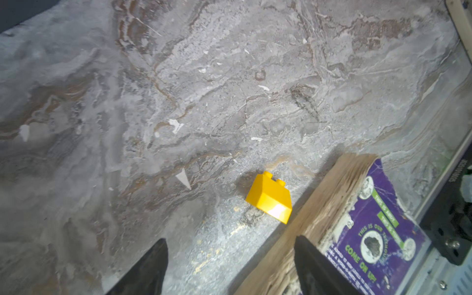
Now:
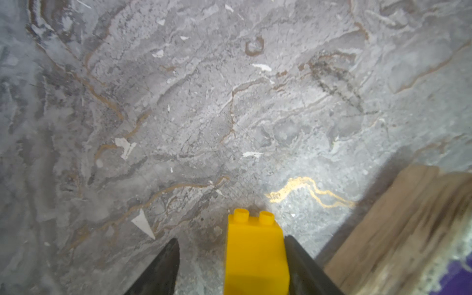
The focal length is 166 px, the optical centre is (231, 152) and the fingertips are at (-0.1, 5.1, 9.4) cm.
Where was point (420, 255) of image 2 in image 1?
[346, 193]
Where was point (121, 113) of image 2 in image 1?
[175, 104]
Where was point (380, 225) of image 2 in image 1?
[328, 184]
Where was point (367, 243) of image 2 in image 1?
[321, 193]
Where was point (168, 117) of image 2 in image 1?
[205, 110]
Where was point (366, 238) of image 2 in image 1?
[321, 192]
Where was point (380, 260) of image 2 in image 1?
[327, 200]
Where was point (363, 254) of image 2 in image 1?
[319, 199]
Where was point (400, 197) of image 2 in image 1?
[338, 169]
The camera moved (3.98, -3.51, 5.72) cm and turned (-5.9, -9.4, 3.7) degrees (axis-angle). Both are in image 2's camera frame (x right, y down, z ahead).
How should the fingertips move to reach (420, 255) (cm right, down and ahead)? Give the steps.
Same point in image 1: (346, 193)
Lens distortion: small
Corrected for the turn = (346, 193) rotated by (5.9, 9.4, -3.7) degrees = (391, 170)
Shift in y = 170 − 255 = -85 px
Pixels from centre = 170 − 152 = 18 px
Depth = (focal length × move down − pixels from centre × move ahead) ÷ shift = (166 × (-3.51) − 18 × 5.72) ÷ (-85) = (-582.66 − 102.96) ÷ (-85) = -685.62 ÷ (-85) = 8.1 cm
Right of the camera ≈ 9.3 cm
Down from the camera ≈ 4.7 cm
From the fingertips = (right, down, depth) − fingertips = (9.3, 4.7, 8.1) − (-0.1, 5.1, 9.4) = (9.4, -0.4, -1.3) cm
Would the fingertips close on that exact spot? no
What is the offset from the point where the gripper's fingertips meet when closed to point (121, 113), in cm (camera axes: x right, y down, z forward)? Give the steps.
Same point in image 1: (175, 104)
Lens distortion: small
Corrected for the turn = (175, 104) rotated by (5.9, 9.4, -3.7) degrees = (199, 90)
Shift in x = 199 − 121 = 78 px
Pixels from centre = 199 − 231 = -32 px
Depth = (focal length × move right − pixels from centre × move ahead) ÷ shift = (166 × 3.98 − (-32) × 5.72) ÷ 78 = (660.68 − (-183.04)) ÷ 78 = 843.72 ÷ 78 = 10.8 cm
Right of the camera ≈ -7.2 cm
Down from the camera ≈ -2.3 cm
From the fingertips = (right, down, depth) − fingertips = (-7.2, -2.3, 10.8) − (-0.1, 5.1, 9.4) = (-7.1, -7.4, 1.4) cm
Would the fingertips close on that exact spot? no
